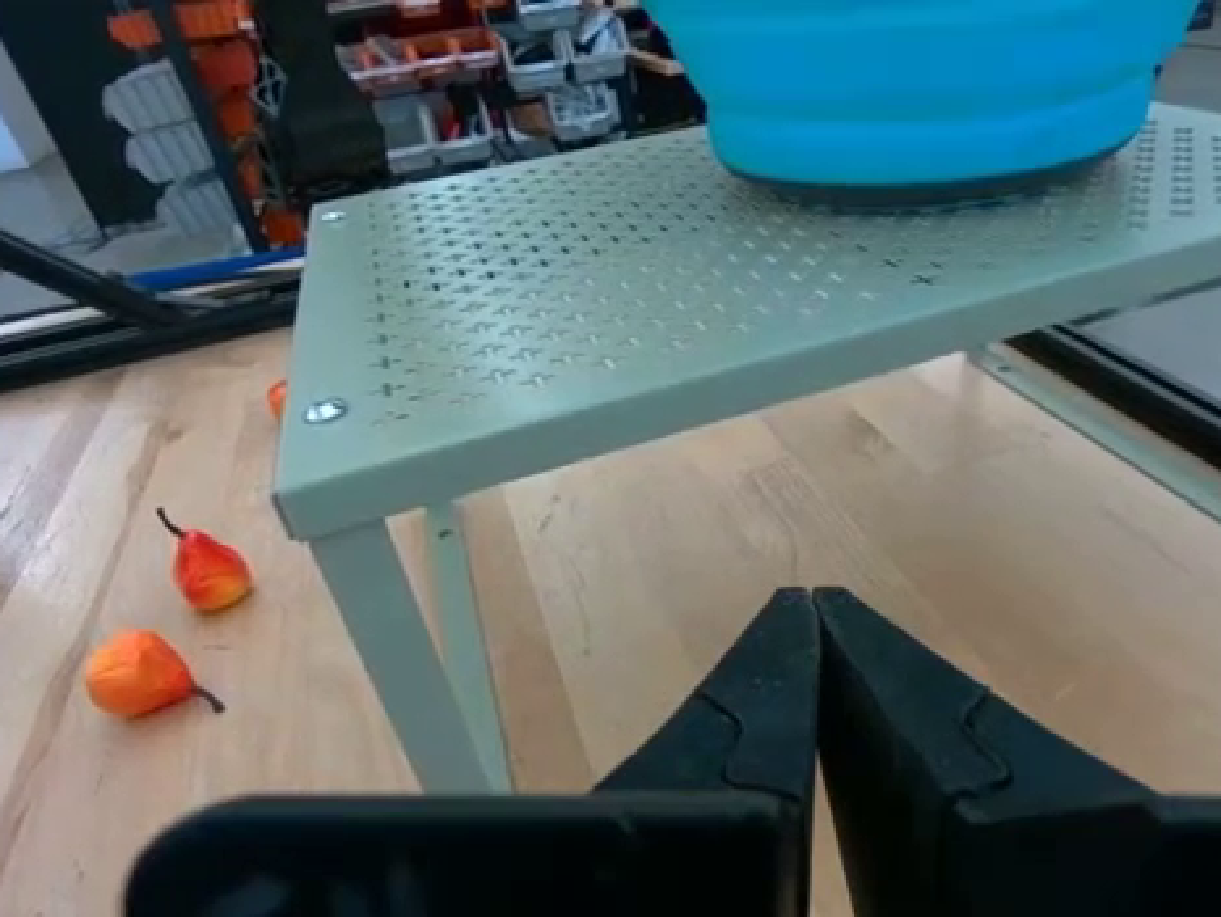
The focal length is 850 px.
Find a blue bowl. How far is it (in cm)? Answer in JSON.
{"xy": [868, 93], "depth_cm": 22.0}
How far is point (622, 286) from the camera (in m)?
0.225
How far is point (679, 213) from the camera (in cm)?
27.3
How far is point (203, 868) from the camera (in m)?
0.035
